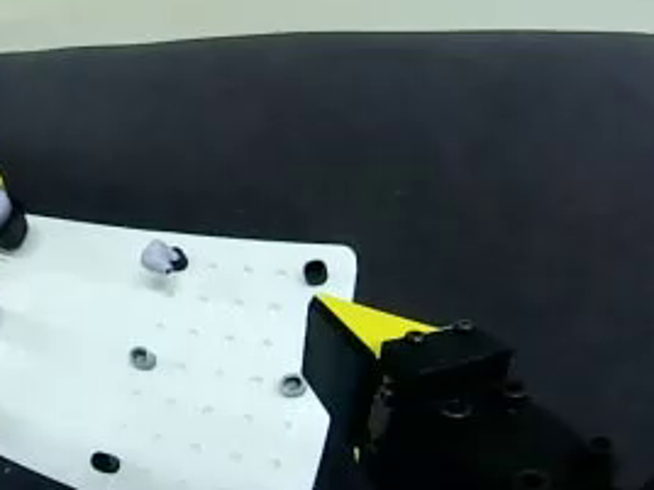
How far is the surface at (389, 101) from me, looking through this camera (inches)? ~13.2 in
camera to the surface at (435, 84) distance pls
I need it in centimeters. ~33.9 cm
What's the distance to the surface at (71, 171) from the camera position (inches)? ~13.0 in
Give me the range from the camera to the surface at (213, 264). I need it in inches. ~11.3 in
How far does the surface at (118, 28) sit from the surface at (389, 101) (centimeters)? ~165.9 cm
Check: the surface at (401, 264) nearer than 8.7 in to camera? No
